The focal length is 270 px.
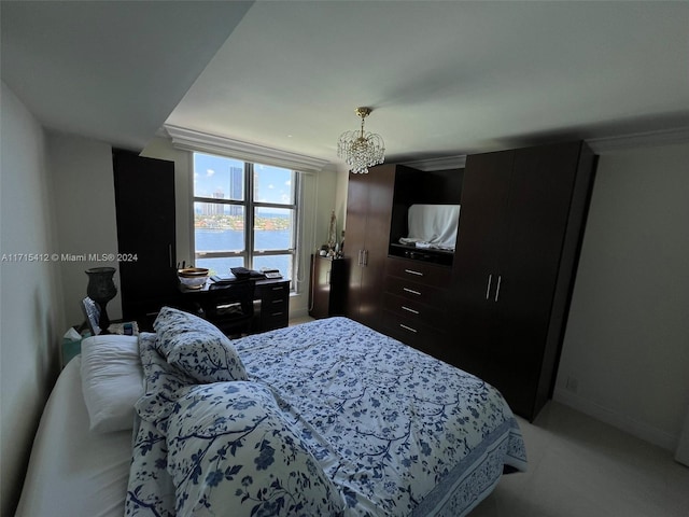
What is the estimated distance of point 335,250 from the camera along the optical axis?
13.4 feet

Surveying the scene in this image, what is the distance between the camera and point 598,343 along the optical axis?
2.36m

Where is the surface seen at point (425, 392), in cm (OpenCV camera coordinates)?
(45, 74, 151)

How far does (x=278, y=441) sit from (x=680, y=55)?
85.0 inches

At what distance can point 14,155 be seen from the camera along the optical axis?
1.17 m

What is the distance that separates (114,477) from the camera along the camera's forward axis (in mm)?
868

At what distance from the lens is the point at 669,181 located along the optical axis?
204 cm

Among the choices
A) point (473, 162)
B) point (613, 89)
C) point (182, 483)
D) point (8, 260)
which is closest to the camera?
point (182, 483)

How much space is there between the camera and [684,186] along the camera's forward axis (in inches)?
78.0

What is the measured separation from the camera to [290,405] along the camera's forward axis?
1321mm

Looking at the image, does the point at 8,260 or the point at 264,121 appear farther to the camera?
the point at 264,121

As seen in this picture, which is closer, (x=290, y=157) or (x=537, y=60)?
(x=537, y=60)

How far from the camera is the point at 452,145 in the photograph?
2.72m

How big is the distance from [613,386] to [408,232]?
233 centimetres

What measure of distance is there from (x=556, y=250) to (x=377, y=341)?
1554mm

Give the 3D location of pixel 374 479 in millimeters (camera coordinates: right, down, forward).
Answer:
(109, 817, 1004)

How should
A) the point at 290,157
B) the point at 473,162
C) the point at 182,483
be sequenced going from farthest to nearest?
the point at 290,157, the point at 473,162, the point at 182,483

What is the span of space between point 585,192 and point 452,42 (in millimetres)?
1991

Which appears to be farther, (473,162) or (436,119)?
(473,162)

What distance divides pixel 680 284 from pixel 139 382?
3.48 metres

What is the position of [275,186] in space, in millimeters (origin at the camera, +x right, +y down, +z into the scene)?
(-955, -984, 3738)

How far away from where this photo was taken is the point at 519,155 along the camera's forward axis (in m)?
2.27

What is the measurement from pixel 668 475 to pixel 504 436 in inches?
57.2
